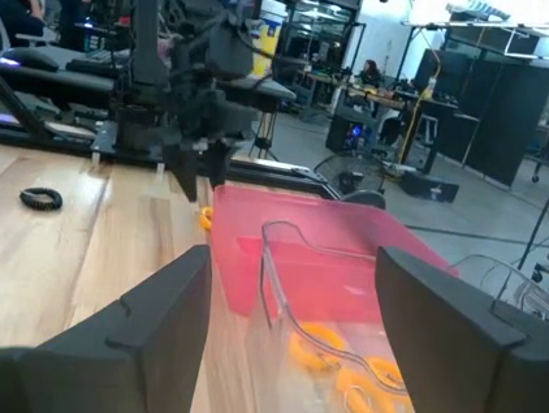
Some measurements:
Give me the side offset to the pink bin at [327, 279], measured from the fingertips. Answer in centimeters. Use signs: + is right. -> +5.5
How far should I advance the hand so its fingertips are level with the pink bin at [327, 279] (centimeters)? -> 25.2
